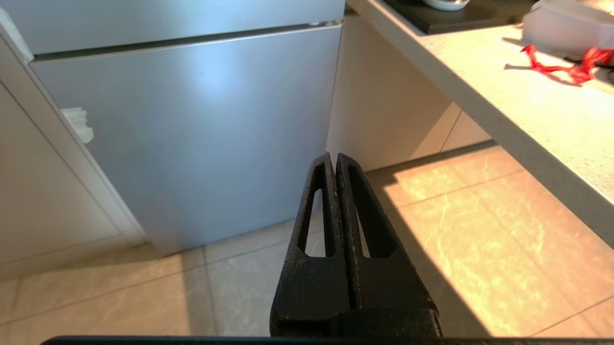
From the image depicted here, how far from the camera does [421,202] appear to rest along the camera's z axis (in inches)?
54.79

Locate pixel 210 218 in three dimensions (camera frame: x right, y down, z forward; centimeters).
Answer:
(-32.5, 15.3, 105.7)

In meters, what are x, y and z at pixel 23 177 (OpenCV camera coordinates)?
(-0.712, 0.008, 0.778)

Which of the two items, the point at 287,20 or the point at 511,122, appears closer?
the point at 511,122

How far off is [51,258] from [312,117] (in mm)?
999

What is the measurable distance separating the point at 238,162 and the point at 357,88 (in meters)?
0.429

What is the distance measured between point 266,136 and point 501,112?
1.911 feet

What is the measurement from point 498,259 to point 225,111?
1184mm

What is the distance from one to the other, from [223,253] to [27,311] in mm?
637

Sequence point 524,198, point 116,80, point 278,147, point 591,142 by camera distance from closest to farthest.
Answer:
1. point 591,142
2. point 116,80
3. point 278,147
4. point 524,198

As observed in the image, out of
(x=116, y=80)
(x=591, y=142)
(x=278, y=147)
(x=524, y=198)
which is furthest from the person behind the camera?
(x=524, y=198)

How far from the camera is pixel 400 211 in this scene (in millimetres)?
1352

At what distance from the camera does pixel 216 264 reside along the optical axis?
113.8 cm

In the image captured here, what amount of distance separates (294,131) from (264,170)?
16.9 cm

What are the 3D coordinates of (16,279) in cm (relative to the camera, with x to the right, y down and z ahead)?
(-99.7, 36.4, 106.4)

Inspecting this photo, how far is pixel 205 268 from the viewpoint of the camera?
1.125 metres

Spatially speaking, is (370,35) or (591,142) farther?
(370,35)

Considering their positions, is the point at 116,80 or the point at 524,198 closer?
the point at 116,80

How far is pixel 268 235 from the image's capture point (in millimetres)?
1227

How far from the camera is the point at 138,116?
0.682 meters

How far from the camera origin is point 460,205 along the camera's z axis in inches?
54.88

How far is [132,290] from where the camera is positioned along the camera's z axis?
1.065m

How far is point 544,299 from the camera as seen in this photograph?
1131 mm
